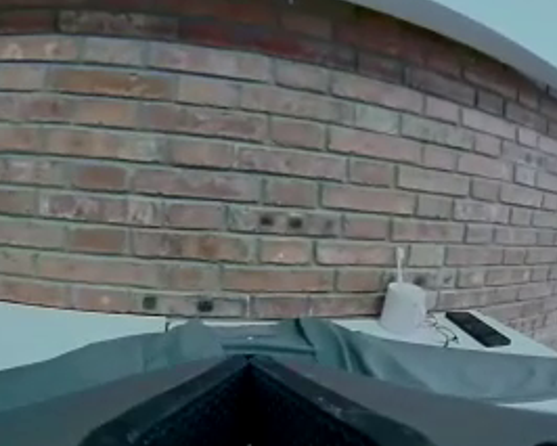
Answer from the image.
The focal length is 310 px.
In the comparison between the surface at (392, 122) and the surface at (162, 55), the closer to the camera is the surface at (162, 55).
Of the surface at (101, 243) and the surface at (478, 116), the shallower in depth is the surface at (101, 243).
In camera coordinates, the surface at (388, 258) has a depth of 0.703 m.
Depth-wise, of the surface at (262, 248) and the surface at (24, 331), the nearer is the surface at (24, 331).
The actual distance between the surface at (24, 331) and the surface at (388, 258) is close to 0.733 m.
distance from the surface at (101, 243) to the surface at (392, 122) is roughly 0.645 m
